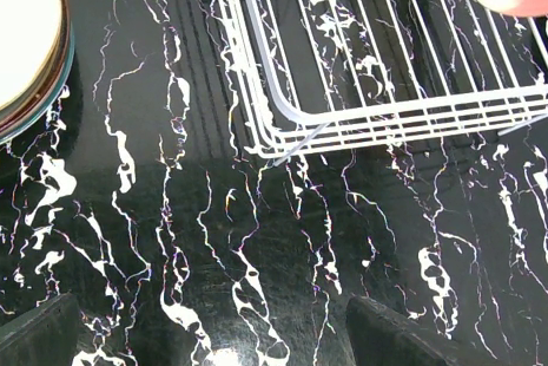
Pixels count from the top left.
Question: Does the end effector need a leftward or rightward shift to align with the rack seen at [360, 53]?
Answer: Right

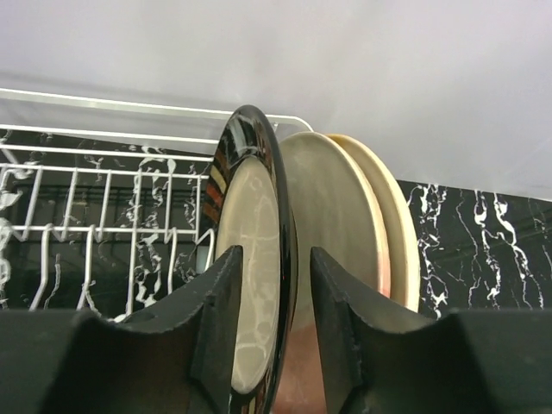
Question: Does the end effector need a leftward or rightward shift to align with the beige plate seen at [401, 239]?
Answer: Right

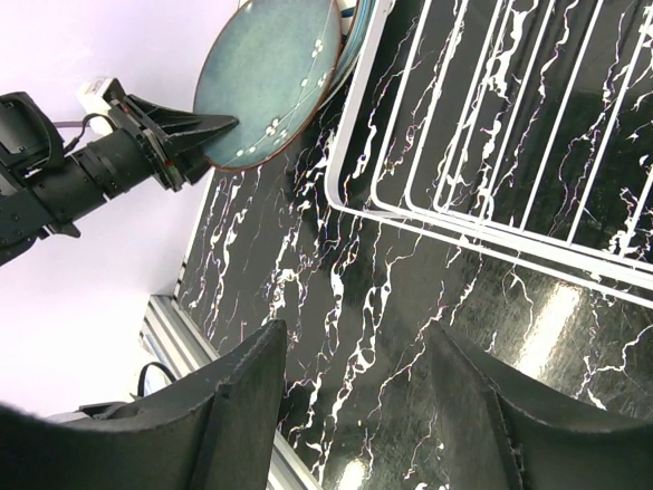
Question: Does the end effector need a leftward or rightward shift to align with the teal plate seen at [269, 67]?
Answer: Left

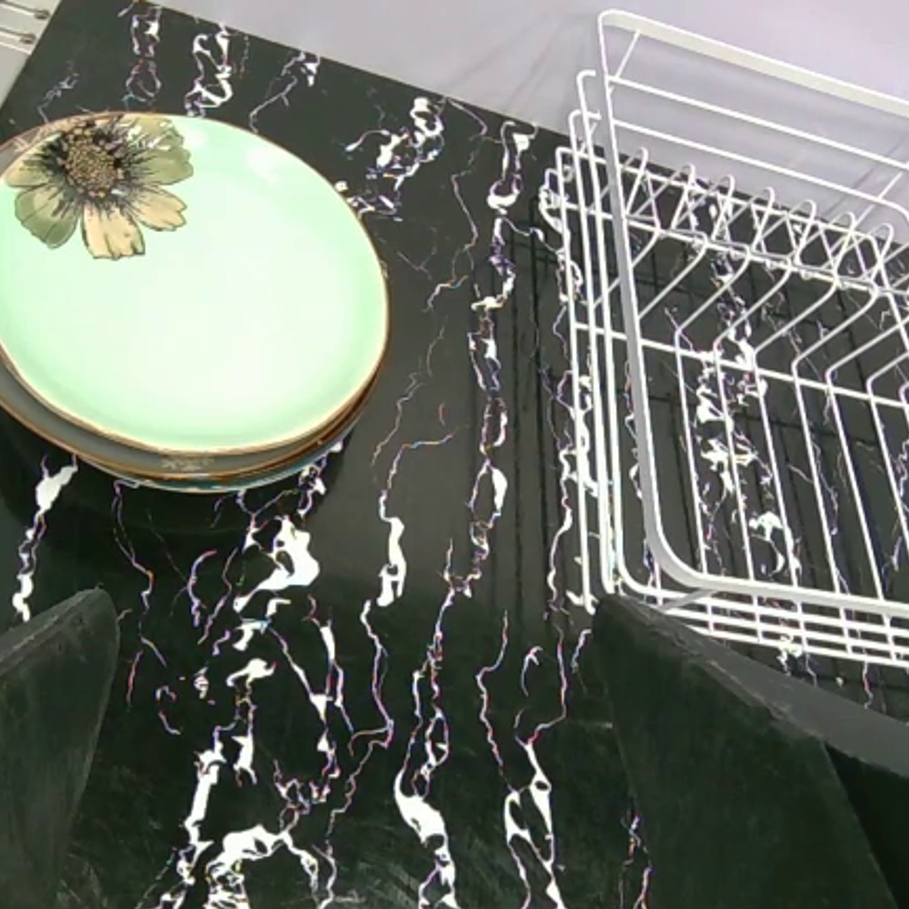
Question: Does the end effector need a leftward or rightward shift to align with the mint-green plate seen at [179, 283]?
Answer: Left

